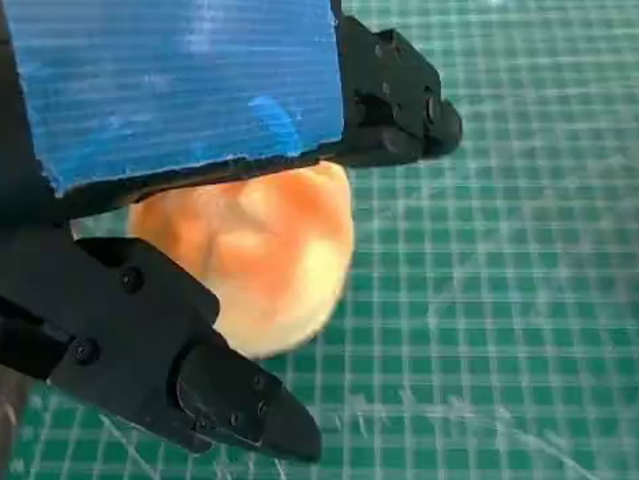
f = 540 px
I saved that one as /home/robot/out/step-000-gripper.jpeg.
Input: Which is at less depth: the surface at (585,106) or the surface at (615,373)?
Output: The surface at (615,373), by the look of it.
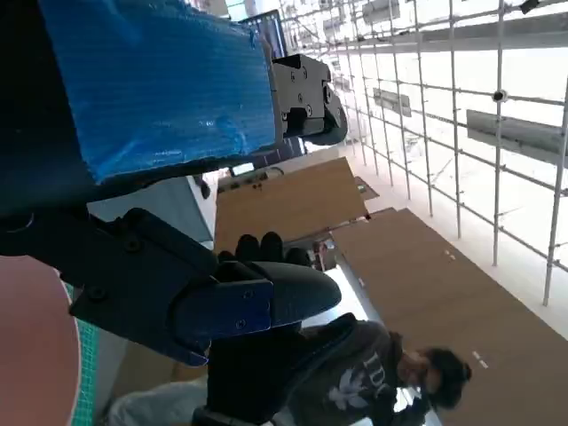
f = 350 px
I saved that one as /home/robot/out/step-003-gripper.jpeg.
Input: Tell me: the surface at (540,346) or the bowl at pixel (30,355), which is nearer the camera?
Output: The bowl at pixel (30,355) sits closer.
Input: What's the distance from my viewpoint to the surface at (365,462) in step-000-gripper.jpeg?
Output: 0.161 m from the camera.
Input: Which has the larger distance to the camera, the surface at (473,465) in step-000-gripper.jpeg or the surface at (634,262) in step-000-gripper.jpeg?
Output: The more distant is the surface at (634,262) in step-000-gripper.jpeg.
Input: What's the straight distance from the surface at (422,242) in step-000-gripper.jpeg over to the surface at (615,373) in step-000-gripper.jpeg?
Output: About 0.076 m.
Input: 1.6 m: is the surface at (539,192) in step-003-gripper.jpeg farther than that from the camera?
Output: Yes
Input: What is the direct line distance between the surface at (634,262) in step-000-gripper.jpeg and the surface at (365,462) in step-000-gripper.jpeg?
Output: 0.115 m or so.
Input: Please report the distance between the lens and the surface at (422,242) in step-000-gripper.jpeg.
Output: About 0.195 m from the camera.
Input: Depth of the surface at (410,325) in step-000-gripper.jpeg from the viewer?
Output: The depth is 0.180 m.
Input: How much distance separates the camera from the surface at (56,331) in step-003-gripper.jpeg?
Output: I'd say 0.307 m.
